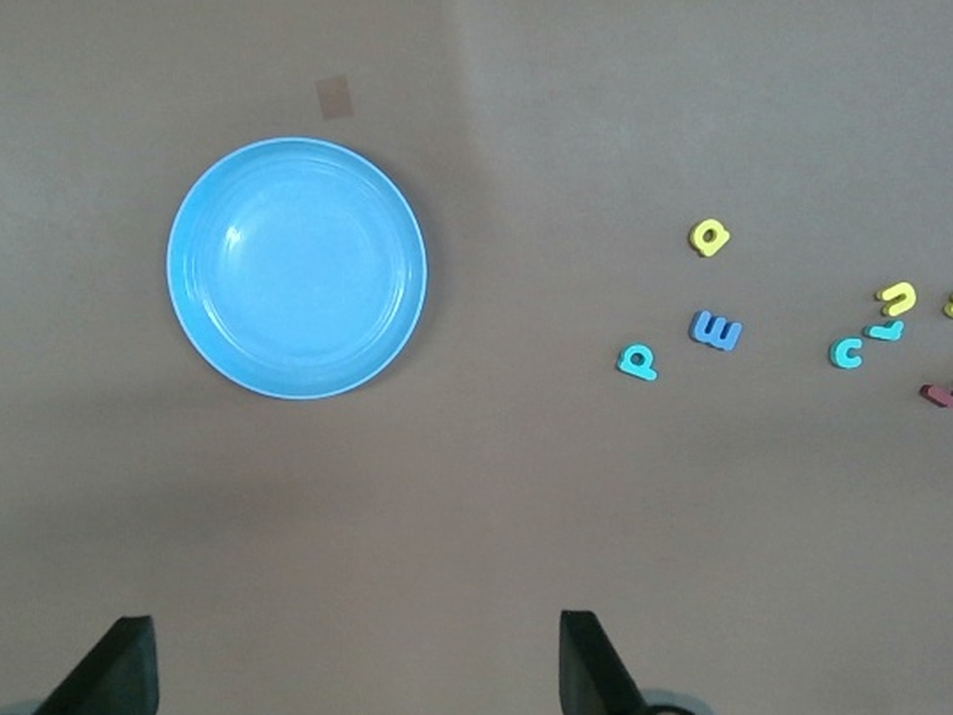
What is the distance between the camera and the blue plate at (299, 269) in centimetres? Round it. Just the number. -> 54
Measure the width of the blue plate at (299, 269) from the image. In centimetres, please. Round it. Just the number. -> 20
